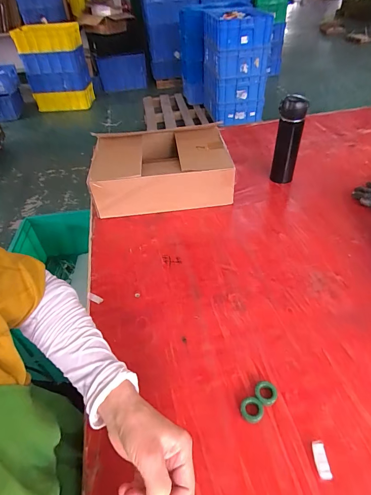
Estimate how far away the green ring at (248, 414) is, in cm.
41.9
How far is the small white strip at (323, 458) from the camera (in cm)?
37.6
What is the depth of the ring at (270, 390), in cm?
43.5
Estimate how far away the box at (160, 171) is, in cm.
80.6
